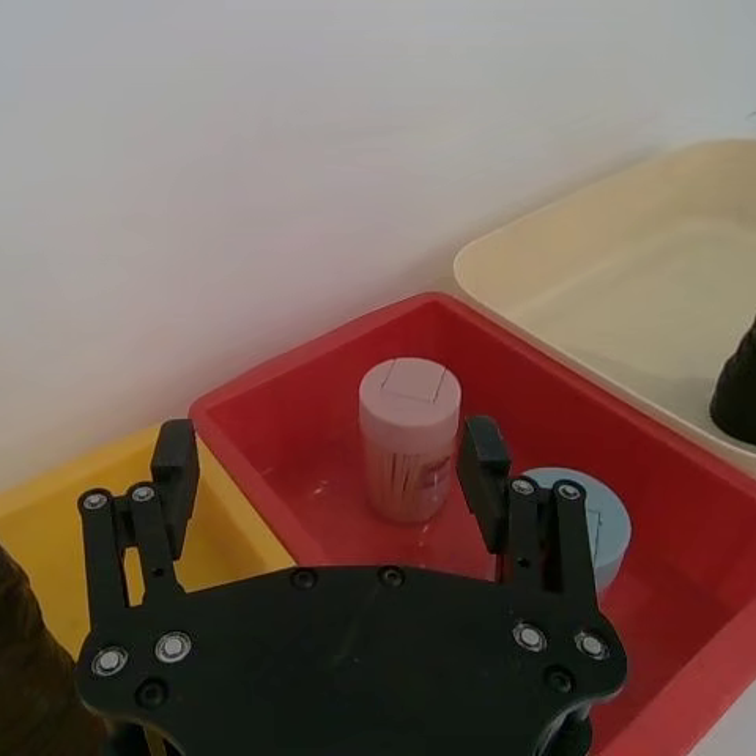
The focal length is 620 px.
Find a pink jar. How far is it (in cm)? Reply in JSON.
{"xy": [410, 394], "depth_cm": 30.3}
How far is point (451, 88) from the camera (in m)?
0.38
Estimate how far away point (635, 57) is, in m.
0.47
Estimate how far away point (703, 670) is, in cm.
20.8
